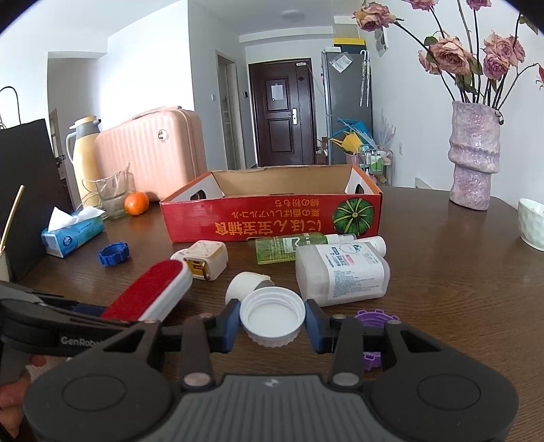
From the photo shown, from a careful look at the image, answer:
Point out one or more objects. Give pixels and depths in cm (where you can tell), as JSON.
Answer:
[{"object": "white bowl", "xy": [532, 223]}, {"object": "purple cap", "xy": [376, 320], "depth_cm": 18.8}, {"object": "white jar lid", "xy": [272, 315], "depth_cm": 13.7}, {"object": "glass jar", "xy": [116, 197]}, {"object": "thermos", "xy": [83, 153], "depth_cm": 58.2}, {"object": "pink suitcase", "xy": [153, 150], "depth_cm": 54.1}]

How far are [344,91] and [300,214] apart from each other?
2.88 m

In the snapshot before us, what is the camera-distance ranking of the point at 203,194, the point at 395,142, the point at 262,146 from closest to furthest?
the point at 203,194 → the point at 395,142 → the point at 262,146

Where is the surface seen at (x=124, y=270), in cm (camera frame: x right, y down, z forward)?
(-22.1, 3.6, 33.1)

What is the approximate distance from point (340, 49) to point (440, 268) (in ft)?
10.19

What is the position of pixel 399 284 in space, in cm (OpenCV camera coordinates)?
(14.2, 4.3, 25.8)

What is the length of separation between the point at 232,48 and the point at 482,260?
177.38 inches

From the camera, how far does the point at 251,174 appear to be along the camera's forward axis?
0.55m

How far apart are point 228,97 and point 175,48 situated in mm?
1508

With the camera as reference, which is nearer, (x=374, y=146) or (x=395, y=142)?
(x=395, y=142)

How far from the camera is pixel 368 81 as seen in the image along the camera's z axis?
2.33m

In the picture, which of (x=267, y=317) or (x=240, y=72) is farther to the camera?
(x=240, y=72)

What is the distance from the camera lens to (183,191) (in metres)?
0.43

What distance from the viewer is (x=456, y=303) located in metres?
0.21

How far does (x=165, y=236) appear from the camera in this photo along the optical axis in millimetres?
427

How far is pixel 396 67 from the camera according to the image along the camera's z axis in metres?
1.38

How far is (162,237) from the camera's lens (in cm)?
42.4

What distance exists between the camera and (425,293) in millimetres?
238
